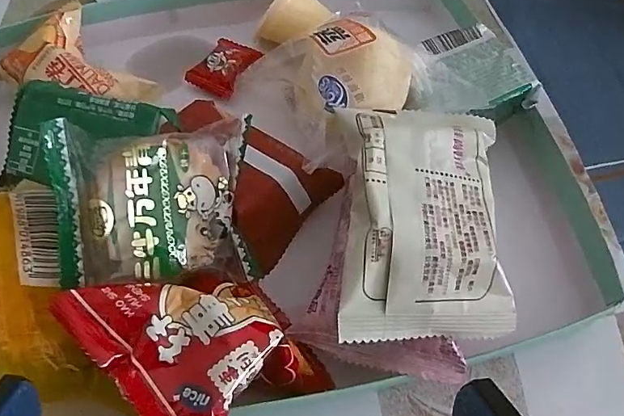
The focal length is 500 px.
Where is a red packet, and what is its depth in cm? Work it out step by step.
Location: (177, 348)
Endpoints: (120, 392), (239, 297)
Apparent span = √((239 − 120)² + (392 − 297)²) = 152 px
Real span ≈ 4.8 cm
Distance = focal length × real span ÷ apparent span = 500 × 4.8 ÷ 152 = 15.8 cm
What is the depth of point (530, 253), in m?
0.21
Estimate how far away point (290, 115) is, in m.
0.25
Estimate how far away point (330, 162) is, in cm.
21.2
